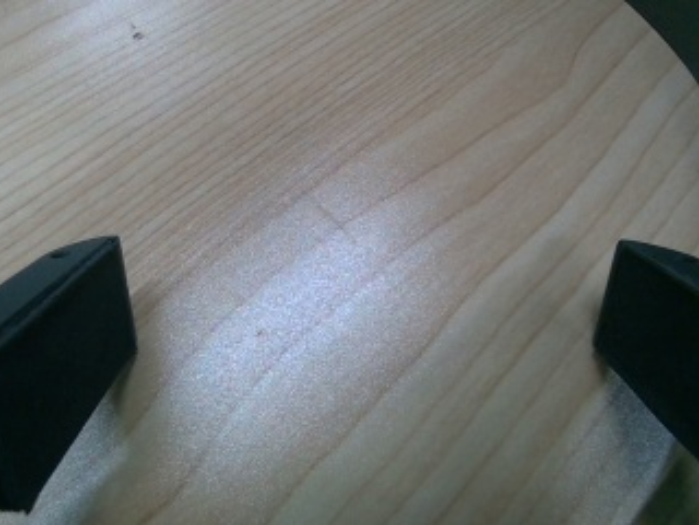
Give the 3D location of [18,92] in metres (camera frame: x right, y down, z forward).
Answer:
(-0.084, -0.043, 0.116)

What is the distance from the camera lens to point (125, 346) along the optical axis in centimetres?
8.7

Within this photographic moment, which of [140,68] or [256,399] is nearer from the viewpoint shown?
[256,399]

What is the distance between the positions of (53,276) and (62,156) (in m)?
0.06

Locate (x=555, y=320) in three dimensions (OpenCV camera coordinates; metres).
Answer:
(0.044, 0.012, 0.102)

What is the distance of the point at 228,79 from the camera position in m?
0.12

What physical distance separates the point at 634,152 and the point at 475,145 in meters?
0.04

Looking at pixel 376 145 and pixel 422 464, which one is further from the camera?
pixel 376 145

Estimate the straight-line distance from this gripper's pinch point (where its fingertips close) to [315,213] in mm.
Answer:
11

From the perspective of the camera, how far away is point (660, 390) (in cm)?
7.6

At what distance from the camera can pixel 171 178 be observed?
0.11m

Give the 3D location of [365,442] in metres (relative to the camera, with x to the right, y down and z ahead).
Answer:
(0.003, 0.034, 0.090)

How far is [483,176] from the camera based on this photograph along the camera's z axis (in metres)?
0.12

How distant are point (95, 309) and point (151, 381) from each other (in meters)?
0.03

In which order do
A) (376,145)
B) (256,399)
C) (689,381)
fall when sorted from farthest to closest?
(376,145) → (256,399) → (689,381)

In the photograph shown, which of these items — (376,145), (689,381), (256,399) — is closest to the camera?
(689,381)

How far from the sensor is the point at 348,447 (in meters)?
0.09

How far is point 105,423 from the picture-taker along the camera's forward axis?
0.09 metres

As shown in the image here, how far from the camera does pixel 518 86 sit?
12.7cm

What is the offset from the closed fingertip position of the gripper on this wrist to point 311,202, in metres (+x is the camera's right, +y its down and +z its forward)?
(-0.010, -0.009, 0.001)

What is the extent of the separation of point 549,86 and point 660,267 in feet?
0.23

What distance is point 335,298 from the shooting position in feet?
0.33

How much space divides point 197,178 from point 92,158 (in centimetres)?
2.6

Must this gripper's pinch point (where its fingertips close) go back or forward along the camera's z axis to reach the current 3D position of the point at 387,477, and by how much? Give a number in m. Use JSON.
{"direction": "back", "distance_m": 0.020}

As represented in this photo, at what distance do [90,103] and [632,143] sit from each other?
0.449 ft

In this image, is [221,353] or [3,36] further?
[3,36]

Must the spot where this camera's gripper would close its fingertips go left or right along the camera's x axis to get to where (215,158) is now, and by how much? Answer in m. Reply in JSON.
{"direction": "left", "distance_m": 0.033}
